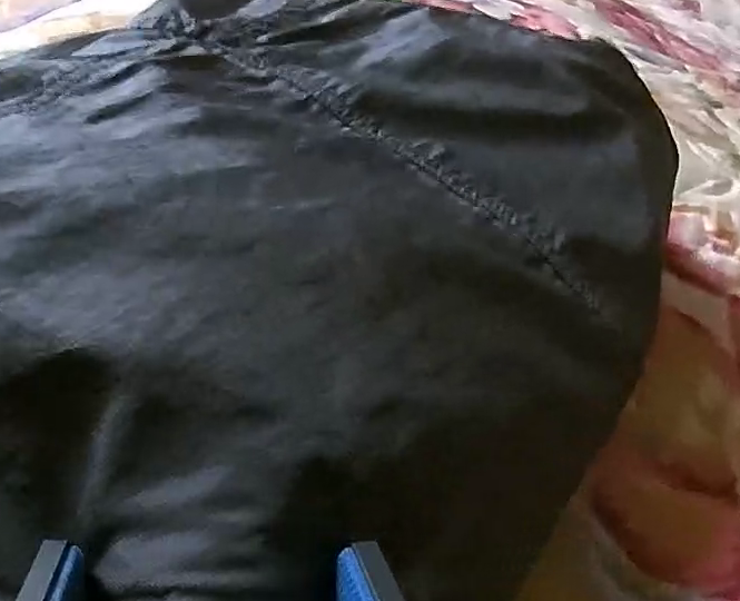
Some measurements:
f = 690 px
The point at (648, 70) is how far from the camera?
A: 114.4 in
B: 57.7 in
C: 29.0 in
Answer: C: 29.0 in
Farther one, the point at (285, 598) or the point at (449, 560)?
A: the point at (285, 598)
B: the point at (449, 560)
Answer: B: the point at (449, 560)
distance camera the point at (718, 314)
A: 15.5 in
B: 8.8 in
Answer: A: 15.5 in
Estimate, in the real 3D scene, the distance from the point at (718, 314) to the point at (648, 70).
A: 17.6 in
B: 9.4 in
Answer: A: 17.6 in
